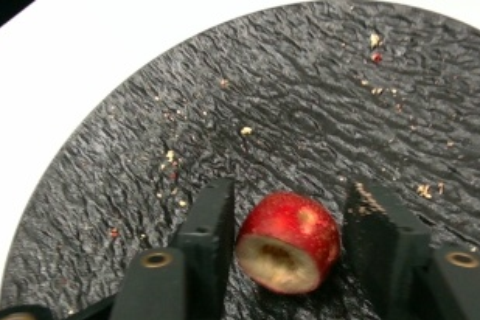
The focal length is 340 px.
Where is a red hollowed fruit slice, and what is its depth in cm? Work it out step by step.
Pixel: (288, 236)
Endpoints: (244, 221), (332, 265)
Apparent size = √((332 − 244)² + (265 − 221)²) = 98 px
Real size ≈ 2.5 cm
Distance from the camera = focal length × real size ÷ apparent size = 340 × 2.5 ÷ 98 = 8.7 cm
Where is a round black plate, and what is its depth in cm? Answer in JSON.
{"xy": [449, 115], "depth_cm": 11.7}
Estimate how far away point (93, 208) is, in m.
0.153
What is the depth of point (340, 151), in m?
0.131
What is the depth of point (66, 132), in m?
0.221
